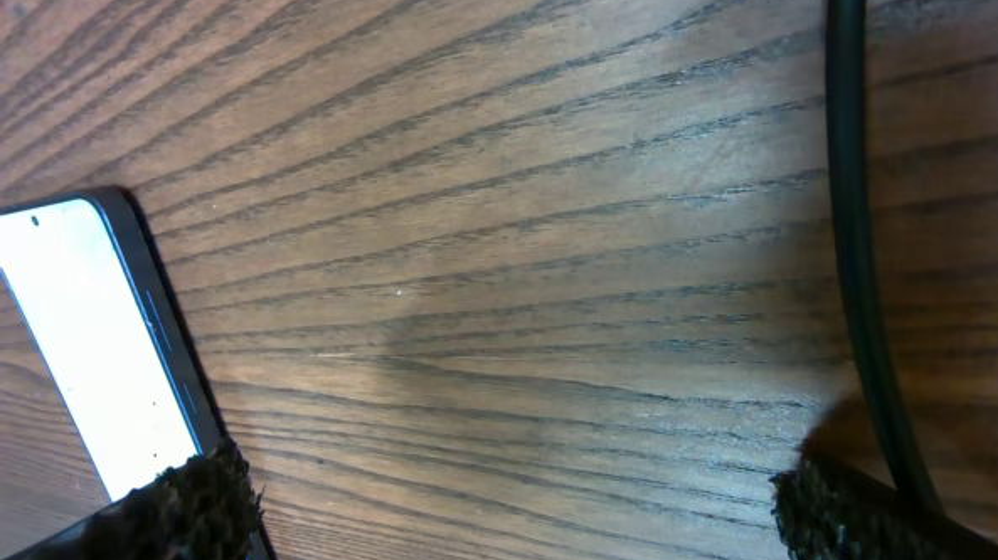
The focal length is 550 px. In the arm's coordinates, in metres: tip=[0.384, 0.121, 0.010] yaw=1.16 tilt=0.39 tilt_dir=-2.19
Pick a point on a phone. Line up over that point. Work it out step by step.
Phone: pixel (84, 278)
Spot straight below the gripper: (573, 409)
Error right in the picture ≈ -0.149 m
Error up in the picture ≈ 0.009 m
Picture right, in the arm's axes = (cos(yaw), sin(yaw)) = (cos(1.16), sin(1.16)) = (0.399, 0.917)
Picture up, in the arm's axes = (-sin(yaw), cos(yaw)) = (-0.917, 0.399)
Move = error right * picture right + error up * picture up = -0.149 * (0.399, 0.917) + 0.009 * (-0.917, 0.399) = (-0.068, -0.133) m
Target = tip + move = (0.384, 0.121) + (-0.068, -0.133) = (0.316, -0.012) m
Length of the move = sqrt((-0.068)^2 + (-0.133)^2) = 0.149 m
Lined up to begin with (within 0.02 m)? 0.149 >= 0.02, so no
